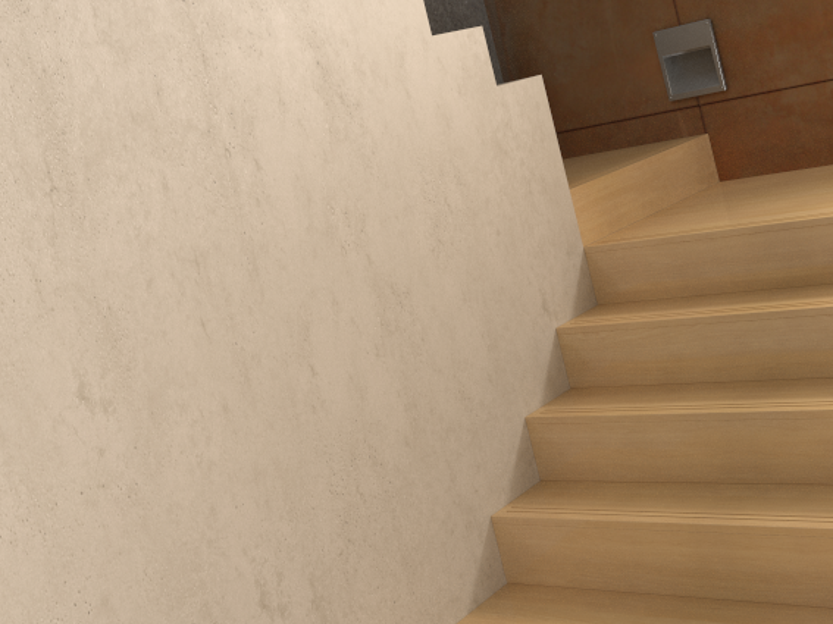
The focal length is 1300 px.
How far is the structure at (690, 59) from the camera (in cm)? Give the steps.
Edges: (682, 24), (698, 96)
Real span ≈ 26.7 cm
Apparent span = √((698 − 682)² + (96 − 24)²) = 74 px
Distance from the camera = focal length × real span / apparent span = 1300 × 26.7 / 74 = 469.1 cm
